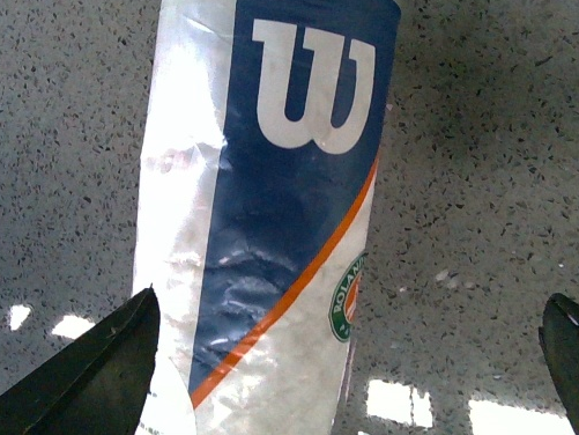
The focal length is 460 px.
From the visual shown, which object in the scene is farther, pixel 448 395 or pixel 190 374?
pixel 448 395

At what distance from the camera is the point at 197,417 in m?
0.132

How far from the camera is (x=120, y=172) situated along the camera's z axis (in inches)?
8.25

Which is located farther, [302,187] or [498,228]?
[498,228]

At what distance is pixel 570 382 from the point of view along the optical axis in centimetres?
8.8

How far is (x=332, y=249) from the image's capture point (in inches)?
5.05

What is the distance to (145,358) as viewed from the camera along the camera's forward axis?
95mm

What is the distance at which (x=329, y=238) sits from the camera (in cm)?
12.7

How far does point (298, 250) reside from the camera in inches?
4.90

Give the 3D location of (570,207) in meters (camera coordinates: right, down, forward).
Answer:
(0.102, -0.004, 0.163)

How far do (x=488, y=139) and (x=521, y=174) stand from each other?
0.018m

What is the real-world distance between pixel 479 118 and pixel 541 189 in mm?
34

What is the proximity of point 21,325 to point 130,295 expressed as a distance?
0.220 ft

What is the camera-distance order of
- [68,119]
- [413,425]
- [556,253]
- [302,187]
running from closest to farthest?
[302,187] → [556,253] → [413,425] → [68,119]

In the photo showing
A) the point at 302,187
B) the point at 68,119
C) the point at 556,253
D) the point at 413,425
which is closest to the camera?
the point at 302,187

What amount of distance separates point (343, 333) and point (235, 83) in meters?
0.081

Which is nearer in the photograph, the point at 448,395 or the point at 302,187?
the point at 302,187

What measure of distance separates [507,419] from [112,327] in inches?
6.36

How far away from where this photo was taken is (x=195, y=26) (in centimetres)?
11.6

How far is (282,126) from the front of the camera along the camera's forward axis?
0.380 ft

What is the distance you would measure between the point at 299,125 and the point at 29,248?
0.176 m

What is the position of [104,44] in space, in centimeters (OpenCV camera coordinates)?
(-8.2, -7.7, 20.4)

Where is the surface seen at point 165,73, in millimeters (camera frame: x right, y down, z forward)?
(-34, -39, 125)
